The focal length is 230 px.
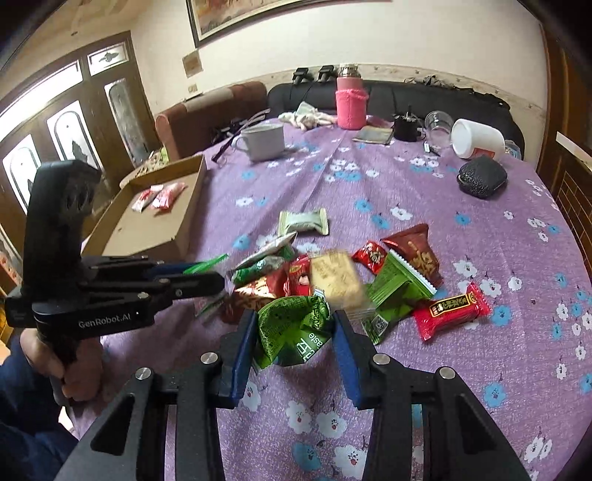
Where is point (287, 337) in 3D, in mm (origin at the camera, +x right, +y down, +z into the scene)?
(-3, 42, 113)

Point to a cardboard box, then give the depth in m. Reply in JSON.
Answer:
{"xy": [155, 222], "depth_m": 0.323}

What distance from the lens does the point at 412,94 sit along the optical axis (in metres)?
0.99

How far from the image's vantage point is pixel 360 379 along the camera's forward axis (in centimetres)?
6.8

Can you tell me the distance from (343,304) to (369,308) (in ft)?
0.06

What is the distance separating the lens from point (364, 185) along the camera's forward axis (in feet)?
0.97

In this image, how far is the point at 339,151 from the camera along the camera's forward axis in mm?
402

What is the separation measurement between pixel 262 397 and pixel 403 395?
0.11 metres

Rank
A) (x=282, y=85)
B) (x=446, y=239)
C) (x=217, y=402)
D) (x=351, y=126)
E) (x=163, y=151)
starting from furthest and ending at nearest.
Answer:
(x=163, y=151) > (x=282, y=85) > (x=351, y=126) > (x=446, y=239) > (x=217, y=402)

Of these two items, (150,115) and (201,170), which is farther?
(150,115)

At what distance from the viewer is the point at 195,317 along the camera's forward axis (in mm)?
192

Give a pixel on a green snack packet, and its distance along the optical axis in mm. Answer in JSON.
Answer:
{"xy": [292, 333], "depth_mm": 114}

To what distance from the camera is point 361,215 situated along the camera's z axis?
0.832ft

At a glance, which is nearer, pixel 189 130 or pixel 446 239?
pixel 446 239

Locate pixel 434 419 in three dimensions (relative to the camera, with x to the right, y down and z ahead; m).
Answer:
(0.046, 0.053, 0.048)

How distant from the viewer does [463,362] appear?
4.84 inches

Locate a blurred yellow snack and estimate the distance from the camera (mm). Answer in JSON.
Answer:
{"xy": [335, 278], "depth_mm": 175}

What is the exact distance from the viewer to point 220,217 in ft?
1.00

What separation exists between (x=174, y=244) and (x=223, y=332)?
117 millimetres

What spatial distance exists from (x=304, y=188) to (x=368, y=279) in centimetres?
17.7
